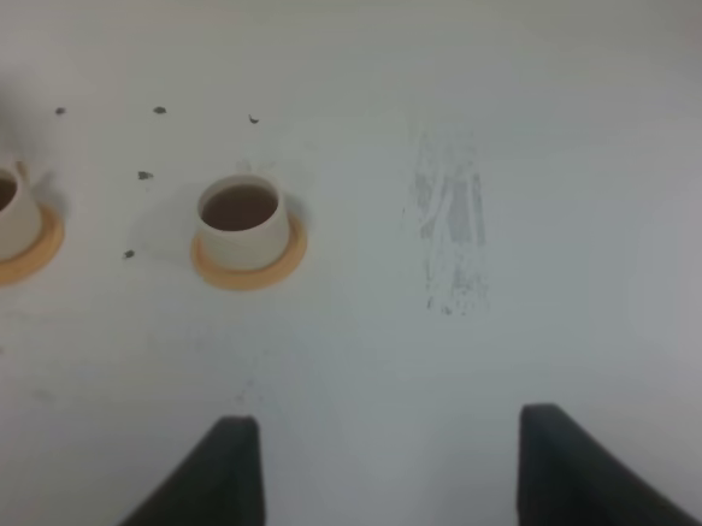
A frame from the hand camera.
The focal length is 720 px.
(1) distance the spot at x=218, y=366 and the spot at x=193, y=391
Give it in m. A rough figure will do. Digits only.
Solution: 0.02
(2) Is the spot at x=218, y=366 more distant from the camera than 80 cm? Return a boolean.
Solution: false
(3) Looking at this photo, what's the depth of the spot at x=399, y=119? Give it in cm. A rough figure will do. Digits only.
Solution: 56
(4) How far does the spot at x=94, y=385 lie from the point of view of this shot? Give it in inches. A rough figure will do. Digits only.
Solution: 16
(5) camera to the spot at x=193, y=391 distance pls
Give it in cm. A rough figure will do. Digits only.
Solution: 40
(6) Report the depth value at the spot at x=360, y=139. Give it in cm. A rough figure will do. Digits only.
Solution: 54
